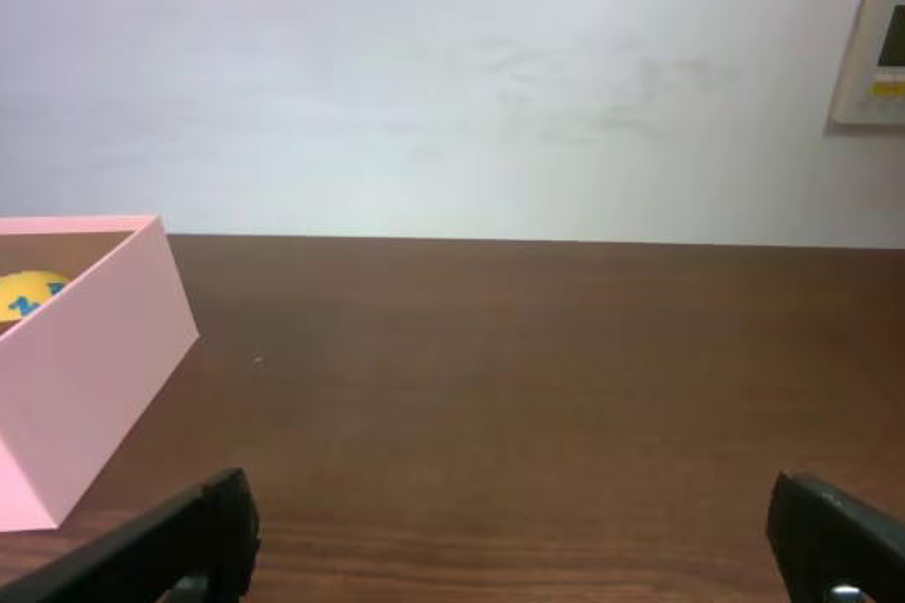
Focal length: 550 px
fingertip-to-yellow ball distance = 42.9 centimetres
